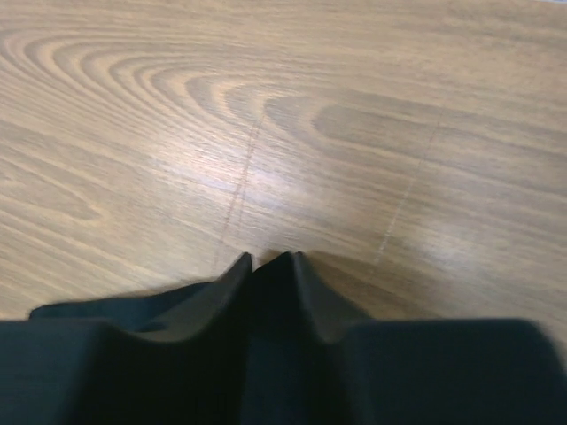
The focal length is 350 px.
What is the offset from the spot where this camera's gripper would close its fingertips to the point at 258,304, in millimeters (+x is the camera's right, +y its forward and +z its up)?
(-7, 7, -20)

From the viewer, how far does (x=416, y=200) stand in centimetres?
13.8

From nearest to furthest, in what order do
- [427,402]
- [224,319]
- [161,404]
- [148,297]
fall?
[427,402] < [161,404] < [224,319] < [148,297]

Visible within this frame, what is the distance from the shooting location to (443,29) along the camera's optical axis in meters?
0.132

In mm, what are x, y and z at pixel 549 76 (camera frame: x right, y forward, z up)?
(94, 123, 49)

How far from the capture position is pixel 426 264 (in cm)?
13.8

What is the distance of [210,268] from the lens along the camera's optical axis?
16.5 cm

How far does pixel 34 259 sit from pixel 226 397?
16.9 cm

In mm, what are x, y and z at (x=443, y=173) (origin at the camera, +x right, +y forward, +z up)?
(61, 134, 16)

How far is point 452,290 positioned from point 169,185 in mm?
133

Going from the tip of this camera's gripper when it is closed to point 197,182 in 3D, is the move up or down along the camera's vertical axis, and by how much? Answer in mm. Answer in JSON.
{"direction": "up", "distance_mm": 34}

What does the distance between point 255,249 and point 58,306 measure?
0.123m

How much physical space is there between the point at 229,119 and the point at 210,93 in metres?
0.016

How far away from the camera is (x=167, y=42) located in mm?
168

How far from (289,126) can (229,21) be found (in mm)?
57

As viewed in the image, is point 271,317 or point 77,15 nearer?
point 271,317

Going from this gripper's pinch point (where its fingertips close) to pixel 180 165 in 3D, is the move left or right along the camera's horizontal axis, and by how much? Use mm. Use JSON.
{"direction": "left", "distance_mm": 45}

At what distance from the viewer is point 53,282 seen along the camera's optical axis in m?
0.195

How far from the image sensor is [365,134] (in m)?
0.142

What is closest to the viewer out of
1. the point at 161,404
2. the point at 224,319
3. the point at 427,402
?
the point at 427,402

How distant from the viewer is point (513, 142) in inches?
5.01

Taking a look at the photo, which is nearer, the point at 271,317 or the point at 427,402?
the point at 427,402

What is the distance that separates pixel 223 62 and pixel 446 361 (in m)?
0.159

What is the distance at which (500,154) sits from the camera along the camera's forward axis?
0.422ft

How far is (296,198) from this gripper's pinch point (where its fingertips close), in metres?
0.028

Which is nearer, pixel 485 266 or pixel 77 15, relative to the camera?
pixel 485 266

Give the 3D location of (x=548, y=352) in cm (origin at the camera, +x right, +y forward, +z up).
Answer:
(2.4, 3.2, -1.3)
